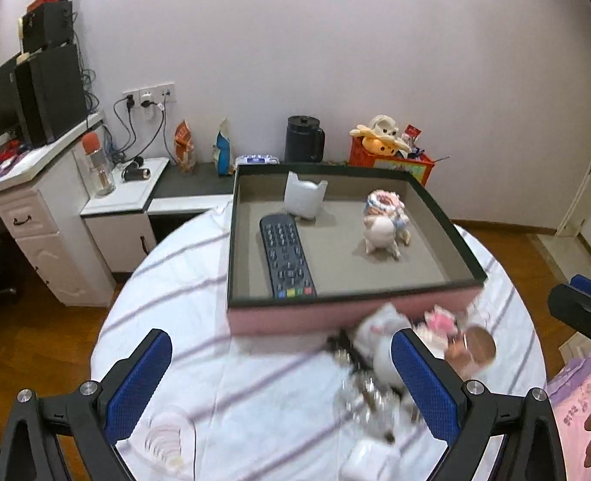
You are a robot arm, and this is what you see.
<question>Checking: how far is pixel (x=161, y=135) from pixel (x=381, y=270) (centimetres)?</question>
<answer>Around 110.9 cm, point to point.</answer>
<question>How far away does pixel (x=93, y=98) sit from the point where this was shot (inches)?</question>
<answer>About 31.7 in.</answer>
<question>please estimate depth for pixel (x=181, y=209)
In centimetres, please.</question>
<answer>Looks like 87.2 cm.</answer>
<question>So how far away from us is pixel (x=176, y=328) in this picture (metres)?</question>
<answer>0.233 m, roughly.</answer>
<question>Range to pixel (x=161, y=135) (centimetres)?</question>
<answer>101.4 cm from the camera.</answer>
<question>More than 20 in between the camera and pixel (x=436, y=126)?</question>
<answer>Yes</answer>
